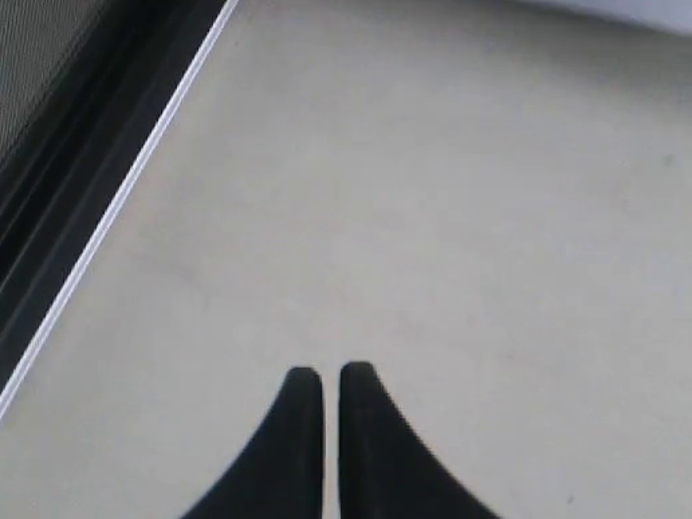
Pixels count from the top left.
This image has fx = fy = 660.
please estimate depth for pixel (x=311, y=193)
[1] 40.2 cm [2] 101.1 cm [3] 63.7 cm
1
What's farther from the viewpoint: pixel (x=47, y=365) or pixel (x=259, y=500)?
[1] pixel (x=259, y=500) [2] pixel (x=47, y=365)
2
Range to pixel (x=51, y=411)?
[1] 76.0 cm [2] 37.7 cm [3] 53.5 cm
2
Looking at this photo, what's the depth of pixel (x=43, y=179)?
[1] 36.6 cm [2] 76.2 cm
1
